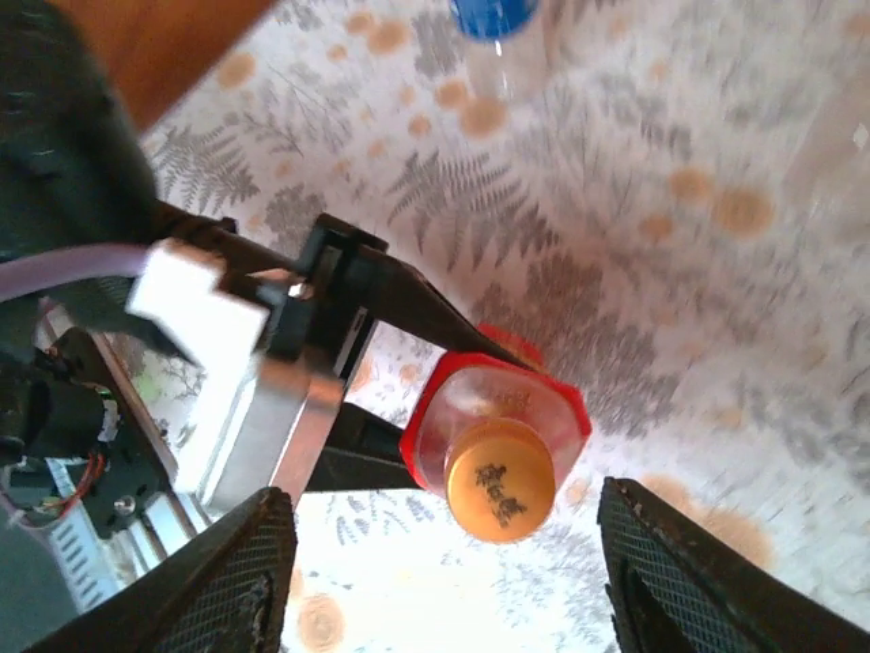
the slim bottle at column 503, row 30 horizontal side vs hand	right
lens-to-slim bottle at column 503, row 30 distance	36.6 centimeters
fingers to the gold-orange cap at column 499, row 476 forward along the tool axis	3.4 centimeters
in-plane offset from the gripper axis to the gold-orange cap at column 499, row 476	right: 1.4 centimeters; down: 2.4 centimeters
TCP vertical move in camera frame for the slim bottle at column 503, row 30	up
